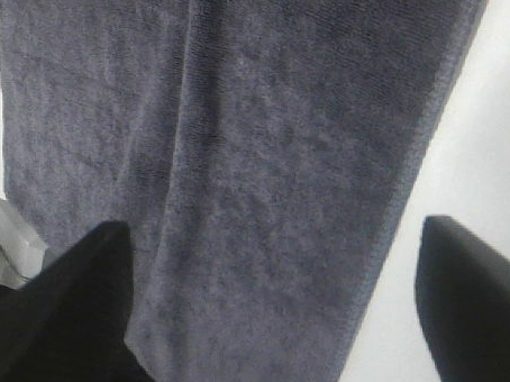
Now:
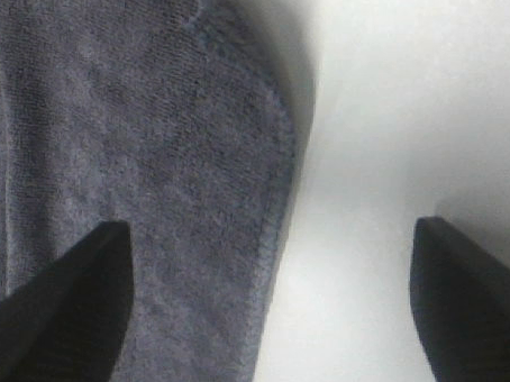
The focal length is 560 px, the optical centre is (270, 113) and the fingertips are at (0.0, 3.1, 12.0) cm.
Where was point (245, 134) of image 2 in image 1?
out of view
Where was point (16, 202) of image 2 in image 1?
[194, 61]
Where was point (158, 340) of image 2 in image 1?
[319, 172]
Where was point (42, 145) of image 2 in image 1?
[219, 13]
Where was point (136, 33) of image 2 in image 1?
out of view
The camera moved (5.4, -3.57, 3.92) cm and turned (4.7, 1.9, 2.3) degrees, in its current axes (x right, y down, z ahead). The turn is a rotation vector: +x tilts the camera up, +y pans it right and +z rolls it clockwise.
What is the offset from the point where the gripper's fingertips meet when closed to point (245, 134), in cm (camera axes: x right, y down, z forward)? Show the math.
Match in image 1: out of view, so can't triangulate
Depth ≈ 15.8 cm
Right of the camera = (x - centre x) · depth / focal length = (245 - 270) · 15.8 / 560 = -0.7 cm
Down from the camera = (y - centre y) · depth / focal length = (134 - 113) · 15.8 / 560 = 0.6 cm
Offset = (right, down, depth) - fingertips = (-0.7, 0.6, 15.8) - (0.0, 3.1, 12.0) = (-0.7, -2.5, 3.8) cm
If I closed now, would that point be between the fingertips? no
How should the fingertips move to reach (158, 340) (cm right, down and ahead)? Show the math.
Match in image 1: (319, 172)
Lens distortion: small
With the camera's turn undone = (319, 172) rotated by (-4.7, -1.9, -2.3) degrees = (304, 217)
Shift in x = 304 - 158 = 146 px
Pixels from centre = 304 - 270 = 34 px
Depth = (focal length · move right - pixels from centre · move ahead) / shift = (560 · 5.4 - 34 · 3.92) / 146 = (3024 - 133.28) / 146 = 2890.72 / 146 = 19.8 cm
Right of the camera = (x - centre x) · depth / focal length = (158 - 270) · 19.8 / 560 = -4.0 cm
Down from the camera = (y - centre y) · depth / focal length = (340 - 113) · 19.8 / 560 = 8.0 cm
Offset = (right, down, depth) - fingertips = (-4.0, 8.0, 19.8) - (0.0, 3.1, 12.0) = (-4.0, 4.9, 7.8) cm
If I closed now, would that point be between the fingertips? no
